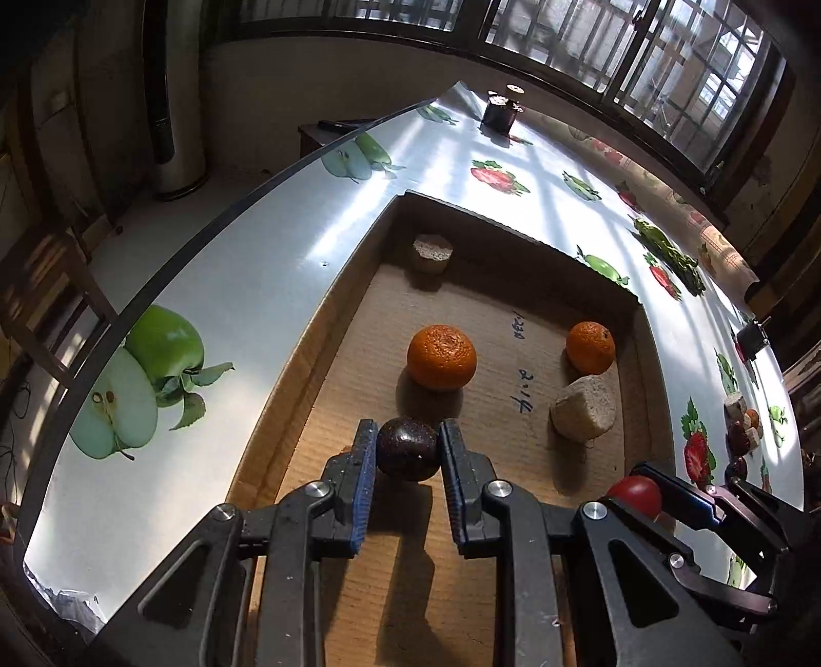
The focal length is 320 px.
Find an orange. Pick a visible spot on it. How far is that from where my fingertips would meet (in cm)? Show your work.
Where the fingertips would meet: pixel (408, 428), depth ≈ 13.1 cm
Orange: pixel (440, 353), depth ≈ 14.2 cm
Forward = object depth − fingertip depth = 14.2 − 13.1 = 1.1 cm
Right of the fingertips ≈ 1.4 cm
Down from the fingertips ≈ -3.1 cm
Distance = √(forward² + right² + down²) = √(1.1² + 1.4² + (-3.1)²) = 3.6 cm
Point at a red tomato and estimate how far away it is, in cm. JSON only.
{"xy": [637, 492], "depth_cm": 10.3}
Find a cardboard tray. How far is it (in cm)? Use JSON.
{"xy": [406, 603], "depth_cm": 10.1}
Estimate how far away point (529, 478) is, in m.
0.143
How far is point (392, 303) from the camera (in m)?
0.186
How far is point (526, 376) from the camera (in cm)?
17.7
